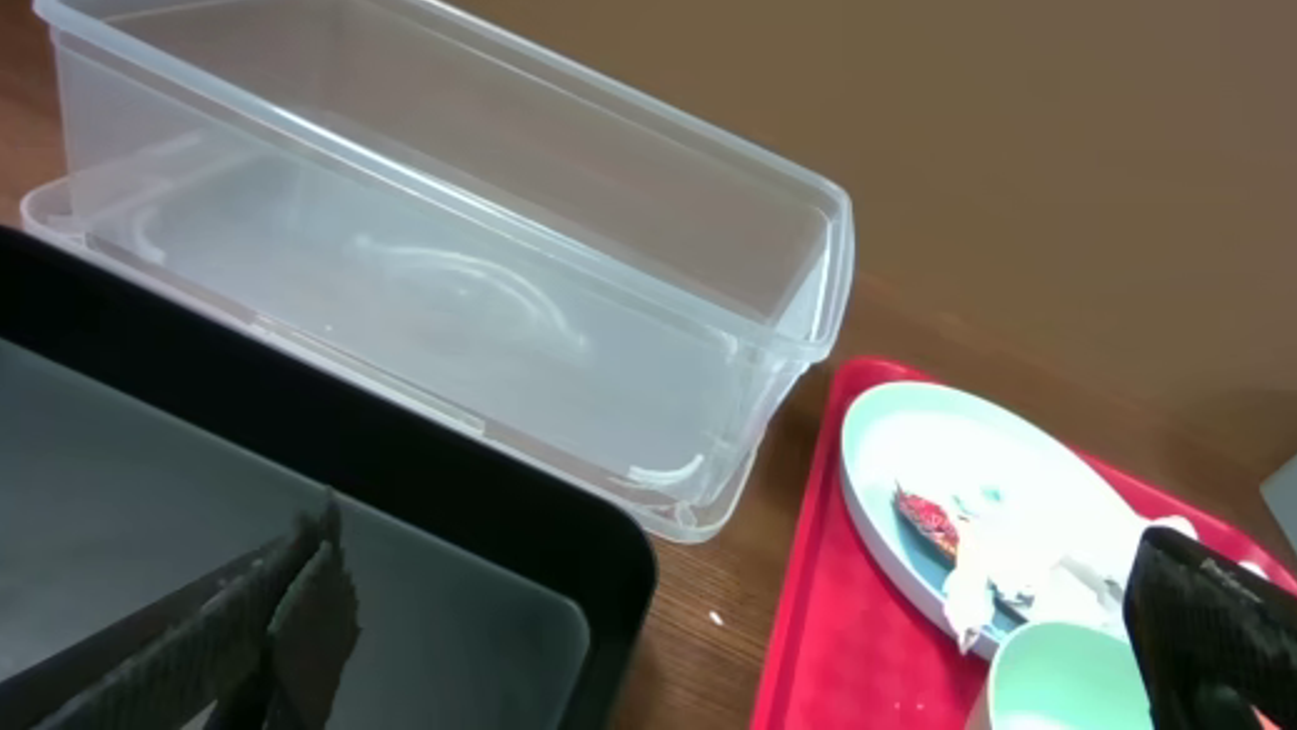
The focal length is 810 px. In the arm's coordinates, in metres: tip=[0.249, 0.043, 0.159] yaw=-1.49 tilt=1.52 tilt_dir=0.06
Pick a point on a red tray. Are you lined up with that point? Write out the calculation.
Red tray: at (865, 668)
Where the gripper would land if lowered vertically: below the image
Error right in the image ≈ 0.126 m
Error up in the image ≈ 0.132 m
Image right, in the arm's axes = (cos(yaw), sin(yaw)) = (cos(-1.49), sin(-1.49)) = (0.081, -0.997)
Image up, in the arm's axes = (-sin(yaw), cos(yaw)) = (0.997, 0.081)
Move = error right × image right + error up × image up = 0.126 × (0.081, -0.997) + 0.132 × (0.997, 0.081) = (0.142, -0.115) m
New position = tip + move = (0.249, 0.043) + (0.142, -0.115) = (0.391, -0.072) m
Length of the move = √(0.142² + (-0.115)²) = 0.183 m
Lined up (within 0.02 m)? 0.183 ≥ 0.02, so no
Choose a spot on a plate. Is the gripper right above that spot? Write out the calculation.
Plate: at (935, 441)
Where the gripper would land if lowered vertically: below the image
Error right in the image ≈ 0.189 m
Error up in the image ≈ 0.285 m
Image right, in the arm's axes = (cos(yaw), sin(yaw)) = (cos(-1.49), sin(-1.49)) = (0.081, -0.997)
Image up, in the arm's axes = (-sin(yaw), cos(yaw)) = (0.997, 0.081)
Move = error right × image right + error up × image up = 0.189 × (0.081, -0.997) + 0.285 × (0.997, 0.081) = (0.299, -0.165) m
New position = tip + move = (0.249, 0.043) + (0.299, -0.165) = (0.548, -0.122) m
Length of the move = √(0.299² + (-0.165)²) = 0.342 m
Lined up (within 0.02 m)? 0.342 ≥ 0.02, so no
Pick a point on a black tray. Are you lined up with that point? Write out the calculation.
Black tray: at (143, 438)
Where the gripper would land if lowered vertically: below the image
Error right in the image ≈ -0.144 m
Error up in the image ≈ 0.144 m
Image right, in the arm's axes = (cos(yaw), sin(yaw)) = (cos(-1.49), sin(-1.49)) = (0.081, -0.997)
Image up, in the arm's axes = (-sin(yaw), cos(yaw)) = (0.997, 0.081)
Move = error right × image right + error up × image up = -0.144 × (0.081, -0.997) + 0.144 × (0.997, 0.081) = (0.132, 0.155) m
New position = tip + move = (0.249, 0.043) + (0.132, 0.155) = (0.381, 0.198) m
Length of the move = √(0.132² + 0.155²) = 0.204 m
Lined up (within 0.02 m)? 0.204 ≥ 0.02, so no
